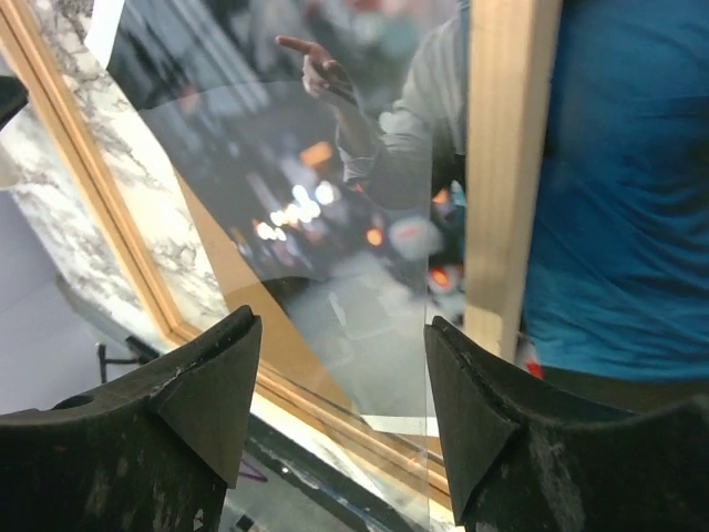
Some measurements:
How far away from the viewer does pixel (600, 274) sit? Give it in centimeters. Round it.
14 cm

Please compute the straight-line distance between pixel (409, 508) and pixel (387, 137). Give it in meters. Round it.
0.32 m

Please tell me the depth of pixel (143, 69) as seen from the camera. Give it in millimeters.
223 mm

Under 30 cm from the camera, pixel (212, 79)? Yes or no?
yes

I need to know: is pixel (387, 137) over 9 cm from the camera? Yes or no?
yes

